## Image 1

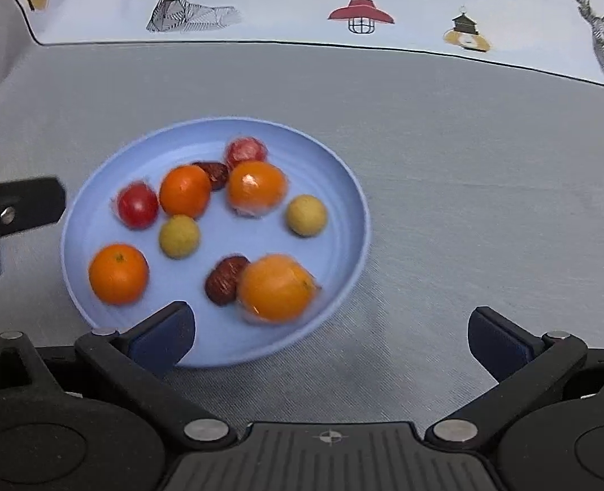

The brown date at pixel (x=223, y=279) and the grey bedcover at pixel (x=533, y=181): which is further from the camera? the grey bedcover
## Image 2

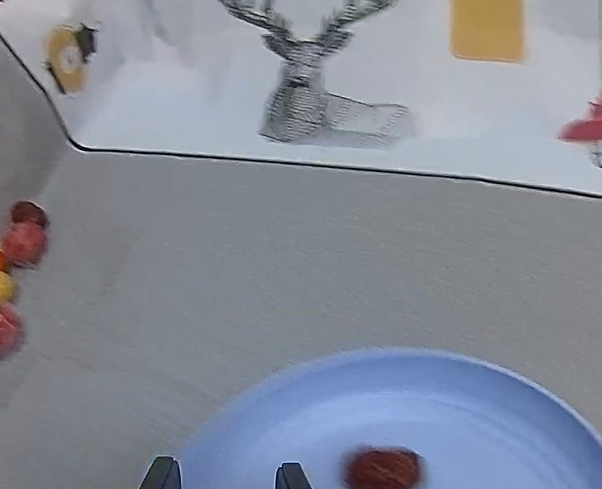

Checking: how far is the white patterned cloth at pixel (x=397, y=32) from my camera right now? around 19.1 in
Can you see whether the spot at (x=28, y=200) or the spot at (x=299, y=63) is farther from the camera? the spot at (x=299, y=63)
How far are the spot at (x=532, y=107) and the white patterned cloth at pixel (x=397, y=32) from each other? around 5.0 in
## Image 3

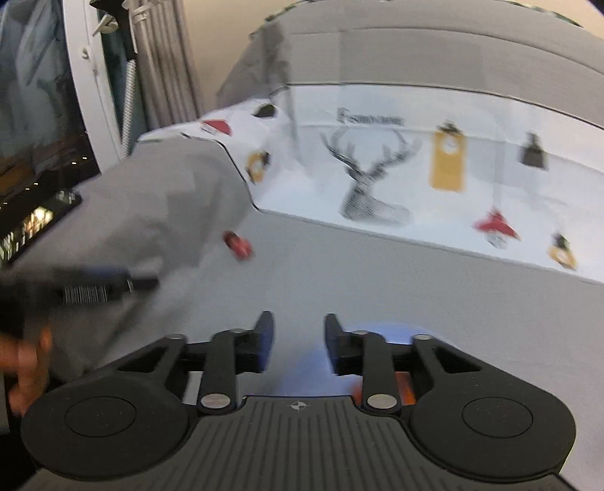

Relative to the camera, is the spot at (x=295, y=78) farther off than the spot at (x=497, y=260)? yes
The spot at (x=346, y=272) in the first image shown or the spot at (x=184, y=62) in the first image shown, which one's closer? the spot at (x=346, y=272) in the first image shown
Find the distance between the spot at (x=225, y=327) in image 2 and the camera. around 12.9 in
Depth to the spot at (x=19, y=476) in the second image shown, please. around 10.3 in
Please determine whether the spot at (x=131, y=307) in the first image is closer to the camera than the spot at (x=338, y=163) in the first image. yes
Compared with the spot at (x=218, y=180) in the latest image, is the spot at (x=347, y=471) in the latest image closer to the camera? yes
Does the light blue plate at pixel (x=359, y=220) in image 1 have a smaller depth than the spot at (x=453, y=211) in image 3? yes
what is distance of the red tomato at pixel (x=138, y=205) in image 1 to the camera around 10.3 in
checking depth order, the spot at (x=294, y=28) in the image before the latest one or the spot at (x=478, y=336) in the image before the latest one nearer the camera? the spot at (x=478, y=336) in the image before the latest one
